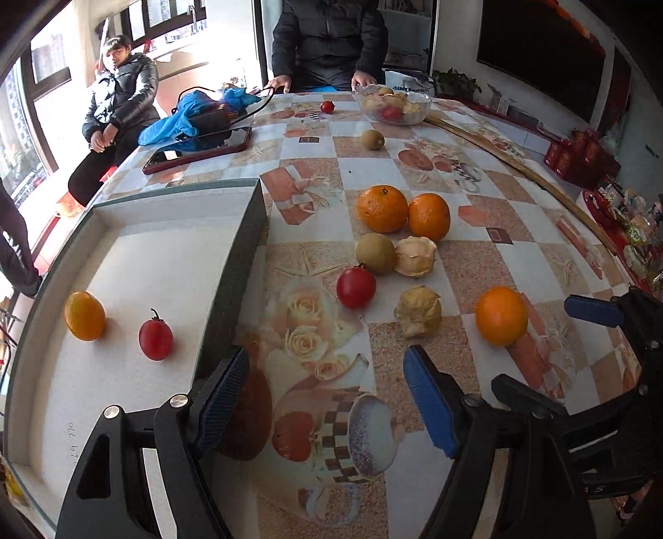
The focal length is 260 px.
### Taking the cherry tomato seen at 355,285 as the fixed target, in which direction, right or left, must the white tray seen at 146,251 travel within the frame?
right

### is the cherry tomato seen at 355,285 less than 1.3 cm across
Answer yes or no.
no

